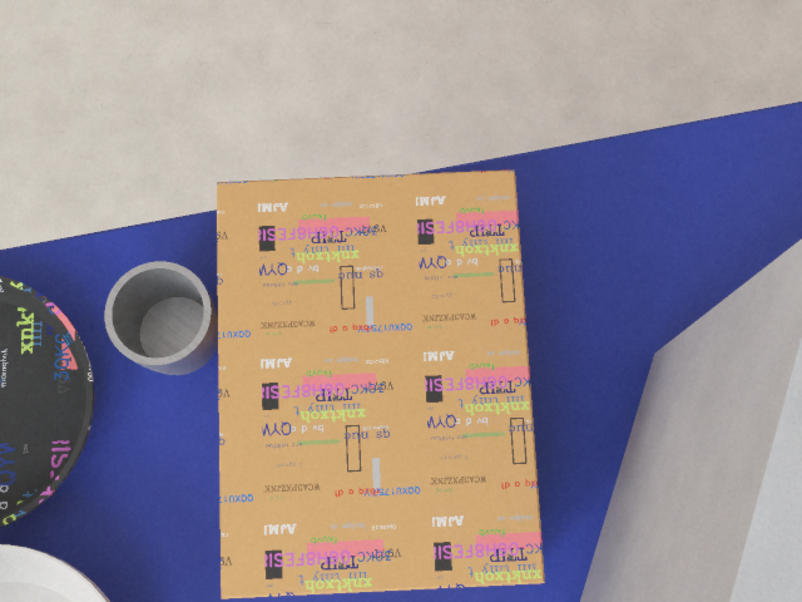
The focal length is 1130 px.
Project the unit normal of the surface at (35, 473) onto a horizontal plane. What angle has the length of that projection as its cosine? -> Approximately 90 deg
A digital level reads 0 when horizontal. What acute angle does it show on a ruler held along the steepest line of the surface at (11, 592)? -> Approximately 0 deg
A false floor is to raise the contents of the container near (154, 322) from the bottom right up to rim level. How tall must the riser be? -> Approximately 1.7 inches
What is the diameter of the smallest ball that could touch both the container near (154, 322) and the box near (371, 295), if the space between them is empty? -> Approximately 0.2 inches
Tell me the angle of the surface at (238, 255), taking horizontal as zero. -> Approximately 0 deg
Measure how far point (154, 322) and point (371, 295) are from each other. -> Approximately 4.7 inches
